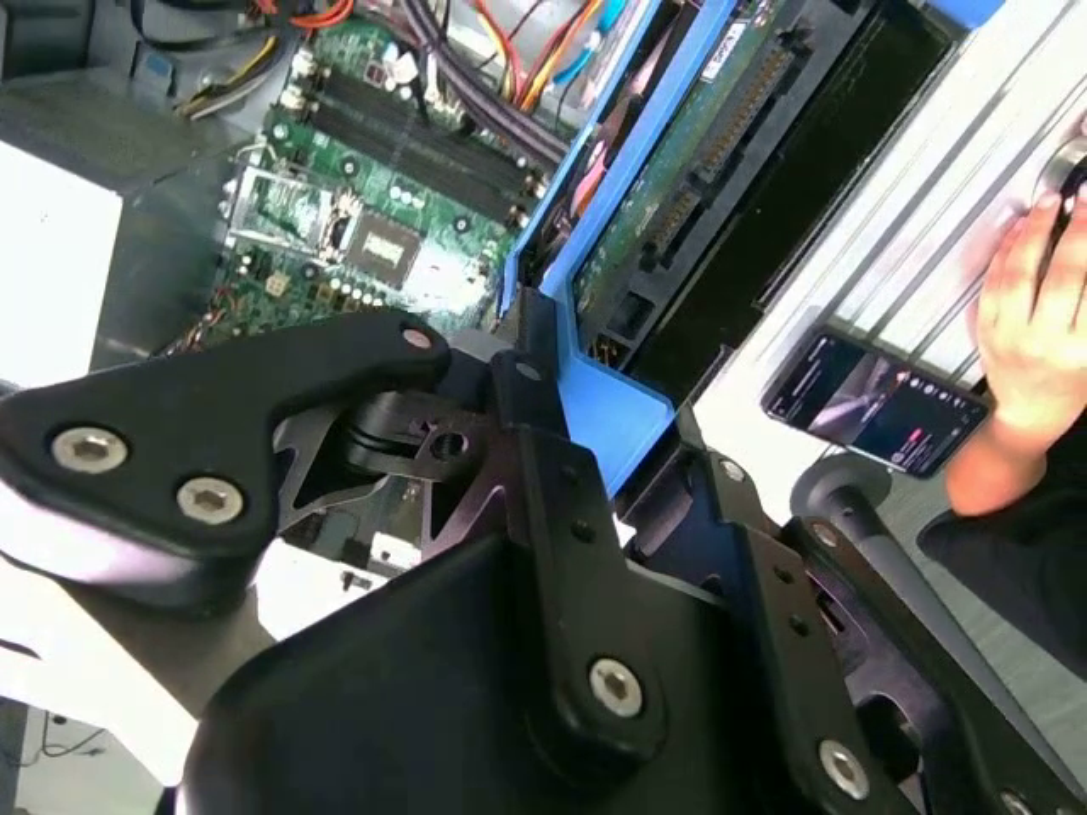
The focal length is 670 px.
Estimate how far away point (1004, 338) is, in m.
0.448
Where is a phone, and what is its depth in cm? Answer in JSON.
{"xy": [843, 391], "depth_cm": 49.0}
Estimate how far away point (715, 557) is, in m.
0.103
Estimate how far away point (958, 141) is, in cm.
41.5
